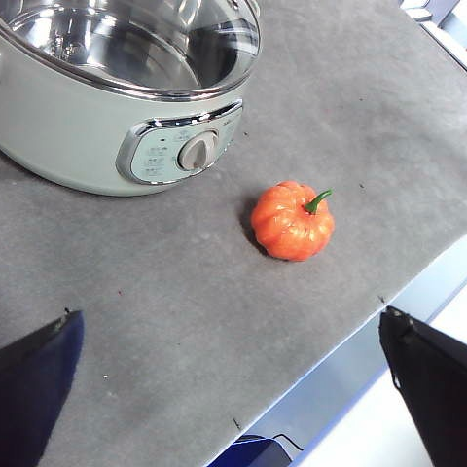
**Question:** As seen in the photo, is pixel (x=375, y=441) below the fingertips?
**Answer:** yes

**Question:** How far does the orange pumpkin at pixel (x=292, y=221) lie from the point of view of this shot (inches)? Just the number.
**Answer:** 16.9

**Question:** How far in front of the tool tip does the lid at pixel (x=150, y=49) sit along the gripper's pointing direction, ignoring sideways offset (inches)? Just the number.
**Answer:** 16.4

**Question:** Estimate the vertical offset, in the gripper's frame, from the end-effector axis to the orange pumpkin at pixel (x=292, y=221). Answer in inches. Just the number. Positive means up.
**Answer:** -2.6

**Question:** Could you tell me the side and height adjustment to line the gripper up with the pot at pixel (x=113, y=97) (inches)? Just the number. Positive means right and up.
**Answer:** -3.3, 2.1

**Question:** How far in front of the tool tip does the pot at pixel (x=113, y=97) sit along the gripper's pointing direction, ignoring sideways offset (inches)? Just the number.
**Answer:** 8.1

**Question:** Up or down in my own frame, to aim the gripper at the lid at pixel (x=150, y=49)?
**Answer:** up

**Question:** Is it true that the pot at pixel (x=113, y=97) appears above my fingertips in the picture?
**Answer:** yes

